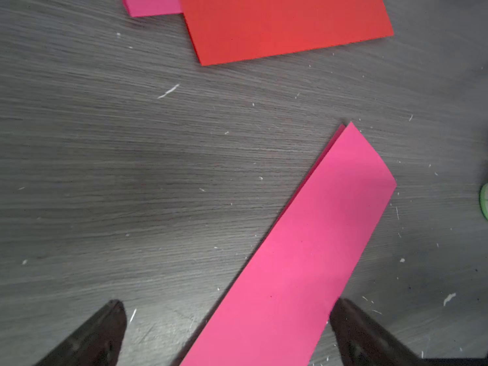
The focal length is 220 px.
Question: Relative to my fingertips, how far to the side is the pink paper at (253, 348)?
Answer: 2.6 cm to the right

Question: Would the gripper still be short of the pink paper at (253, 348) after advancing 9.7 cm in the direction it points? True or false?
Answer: false

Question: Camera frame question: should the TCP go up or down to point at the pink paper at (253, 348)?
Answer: down

